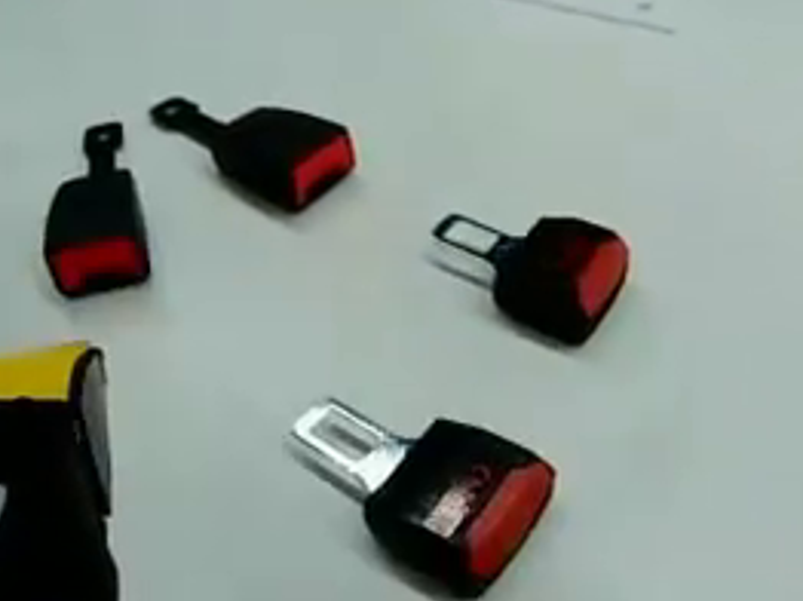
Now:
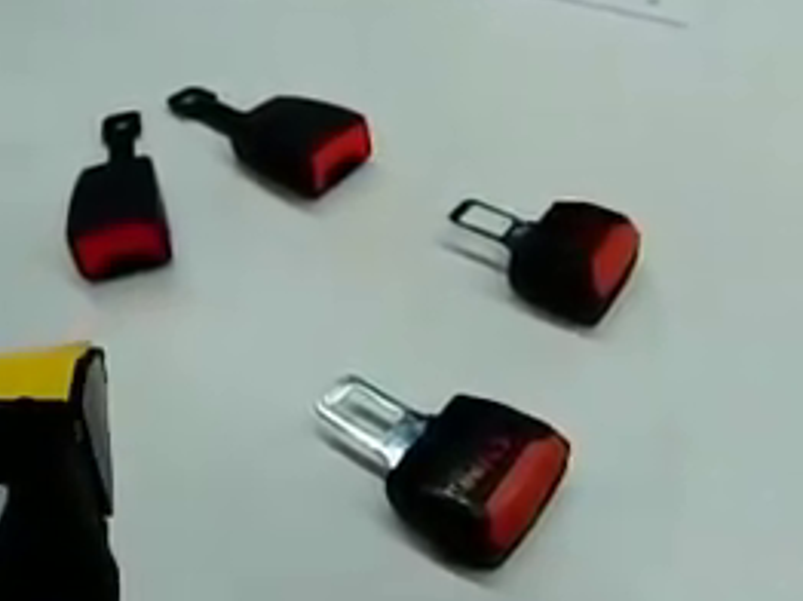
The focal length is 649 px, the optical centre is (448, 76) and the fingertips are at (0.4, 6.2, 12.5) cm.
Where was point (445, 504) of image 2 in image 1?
[425, 533]
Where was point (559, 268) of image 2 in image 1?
[545, 286]
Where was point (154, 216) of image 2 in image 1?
[133, 231]
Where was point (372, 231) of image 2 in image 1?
[355, 246]
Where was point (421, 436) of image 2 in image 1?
[401, 462]
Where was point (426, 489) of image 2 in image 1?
[405, 518]
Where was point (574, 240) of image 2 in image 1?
[561, 259]
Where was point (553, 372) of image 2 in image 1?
[538, 393]
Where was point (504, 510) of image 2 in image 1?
[485, 540]
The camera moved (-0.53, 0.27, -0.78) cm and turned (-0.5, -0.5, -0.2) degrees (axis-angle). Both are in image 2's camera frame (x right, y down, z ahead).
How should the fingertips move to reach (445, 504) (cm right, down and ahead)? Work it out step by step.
Match in image 1: (425, 533)
Lens distortion: too large to triangulate
Estimated depth ≈ 16.8 cm
Right of the camera ≈ -0.1 cm
Down from the camera ≈ 13.2 cm
From the fingertips = (right, down, depth) - fingertips = (-0.1, 13.2, 16.8) - (0.4, 6.2, 12.5) = (-0.5, 7.0, 4.3) cm
Between the fingers? no
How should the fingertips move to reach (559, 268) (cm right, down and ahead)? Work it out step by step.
Match in image 1: (545, 286)
Lens distortion: too large to triangulate
Estimated depth ≈ 26.6 cm
Right of the camera ≈ 4.8 cm
Down from the camera ≈ 8.2 cm
From the fingertips = (right, down, depth) - fingertips = (4.8, 8.2, 26.6) - (0.4, 6.2, 12.5) = (4.4, 2.0, 14.1) cm
Between the fingers? no
